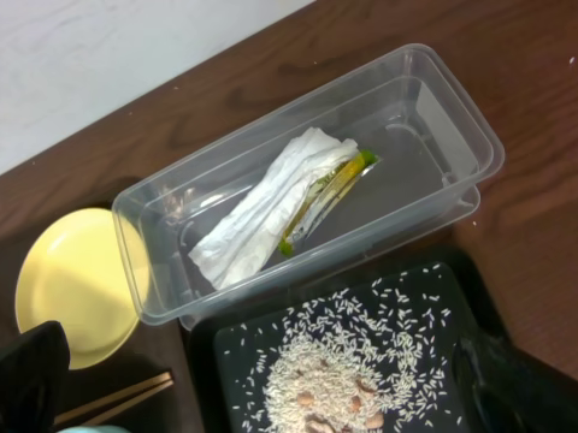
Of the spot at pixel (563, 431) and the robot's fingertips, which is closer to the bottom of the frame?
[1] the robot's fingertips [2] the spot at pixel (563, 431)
[2]
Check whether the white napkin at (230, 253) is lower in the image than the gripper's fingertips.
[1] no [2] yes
[1]
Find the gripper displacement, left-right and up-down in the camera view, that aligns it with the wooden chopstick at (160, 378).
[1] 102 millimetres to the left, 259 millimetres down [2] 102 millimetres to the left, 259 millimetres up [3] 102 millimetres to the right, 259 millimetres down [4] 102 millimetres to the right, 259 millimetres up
[1]
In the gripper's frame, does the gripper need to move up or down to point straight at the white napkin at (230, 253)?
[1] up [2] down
[2]
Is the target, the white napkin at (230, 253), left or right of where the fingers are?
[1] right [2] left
[2]
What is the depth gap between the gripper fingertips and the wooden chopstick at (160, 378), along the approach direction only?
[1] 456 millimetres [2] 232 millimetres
[2]
